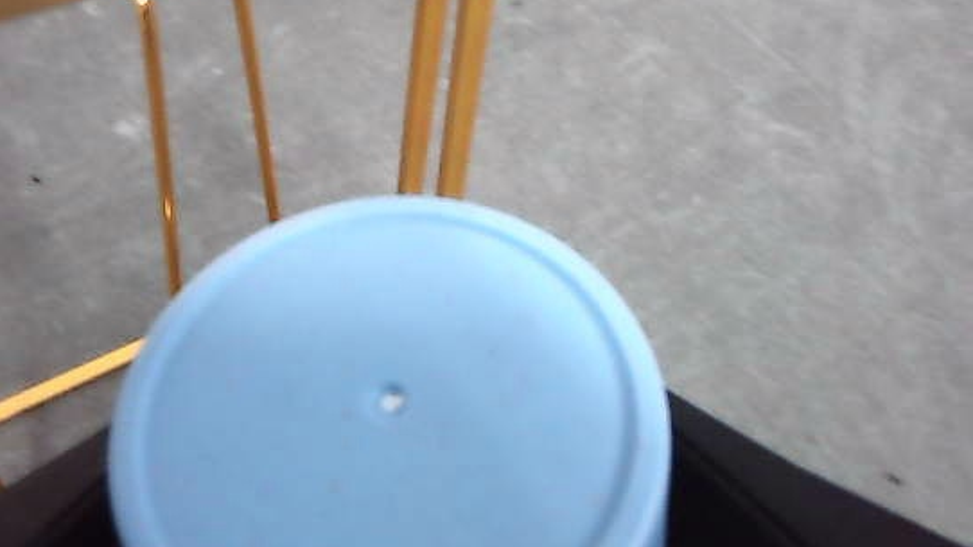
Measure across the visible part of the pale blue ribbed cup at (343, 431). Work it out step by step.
True size ≈ 5.7 cm
Opposite edges: (112, 431), (668, 431)
Apparent size = 668 − 112 = 556 px
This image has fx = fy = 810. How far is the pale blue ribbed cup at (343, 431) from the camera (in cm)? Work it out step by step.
Distance = focal length × true size ÷ apparent size = 810 × 5.7 ÷ 556 = 8.3 cm
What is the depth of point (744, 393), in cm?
25.8
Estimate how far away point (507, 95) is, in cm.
35.0
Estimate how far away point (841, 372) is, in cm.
26.6
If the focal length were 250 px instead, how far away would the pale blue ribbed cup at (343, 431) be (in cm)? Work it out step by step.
Distance = focal length × true size ÷ apparent size = 250 × 5.7 ÷ 556 = 2.6 cm
